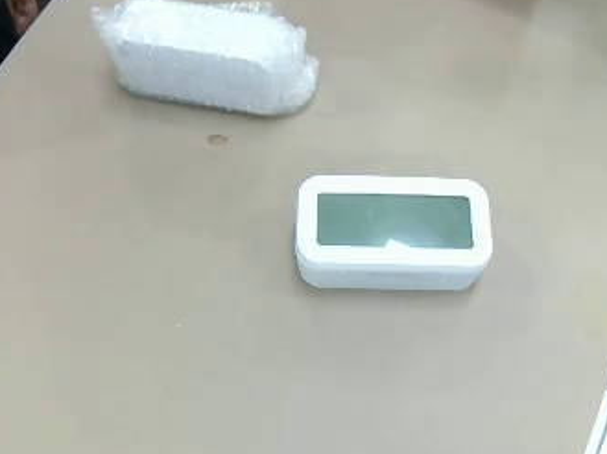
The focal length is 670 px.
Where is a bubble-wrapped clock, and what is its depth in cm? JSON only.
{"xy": [203, 56], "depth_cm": 48.3}
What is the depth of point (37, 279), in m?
0.52
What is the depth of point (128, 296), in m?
0.50
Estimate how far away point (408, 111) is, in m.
0.53
